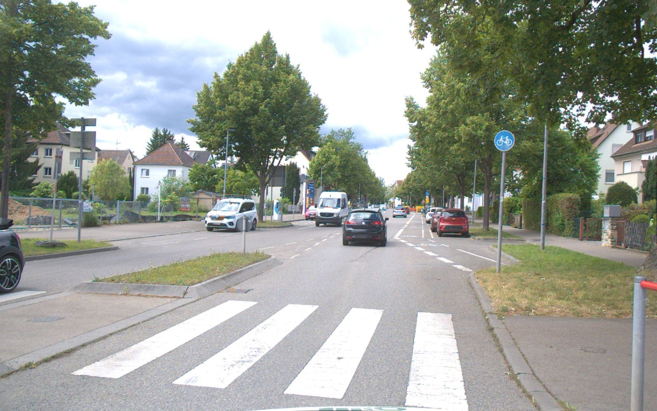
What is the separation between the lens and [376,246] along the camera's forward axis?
21272 millimetres

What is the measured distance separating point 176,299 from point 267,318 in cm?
210

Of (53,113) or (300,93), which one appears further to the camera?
(300,93)

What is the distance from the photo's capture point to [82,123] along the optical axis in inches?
727

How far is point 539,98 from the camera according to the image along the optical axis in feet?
51.2

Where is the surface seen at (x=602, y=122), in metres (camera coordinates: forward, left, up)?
(15.50, -7.53, 2.12)

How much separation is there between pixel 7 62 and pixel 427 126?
71.2 feet

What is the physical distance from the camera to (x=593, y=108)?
51.4ft

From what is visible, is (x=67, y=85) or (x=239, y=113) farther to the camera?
(x=239, y=113)

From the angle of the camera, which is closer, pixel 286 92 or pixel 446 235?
pixel 446 235

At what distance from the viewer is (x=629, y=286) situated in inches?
349

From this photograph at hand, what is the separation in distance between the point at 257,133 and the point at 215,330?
29867 millimetres

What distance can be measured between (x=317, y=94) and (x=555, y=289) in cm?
3274

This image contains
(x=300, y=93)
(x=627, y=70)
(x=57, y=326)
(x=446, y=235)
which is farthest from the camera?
(x=300, y=93)

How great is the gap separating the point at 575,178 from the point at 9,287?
31.1 meters

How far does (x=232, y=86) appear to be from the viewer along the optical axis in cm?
3699

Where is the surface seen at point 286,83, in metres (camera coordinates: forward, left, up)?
(37.66, 3.24, 7.68)

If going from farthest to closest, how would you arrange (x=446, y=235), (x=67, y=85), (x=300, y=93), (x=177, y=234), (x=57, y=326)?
(x=300, y=93) > (x=446, y=235) > (x=177, y=234) > (x=67, y=85) > (x=57, y=326)

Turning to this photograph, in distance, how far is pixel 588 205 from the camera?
39.0 m

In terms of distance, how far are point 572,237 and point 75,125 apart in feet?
71.2

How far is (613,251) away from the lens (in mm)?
18185

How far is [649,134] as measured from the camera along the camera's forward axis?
50318mm

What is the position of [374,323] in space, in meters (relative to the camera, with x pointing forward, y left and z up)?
(7.33, -0.54, -1.53)
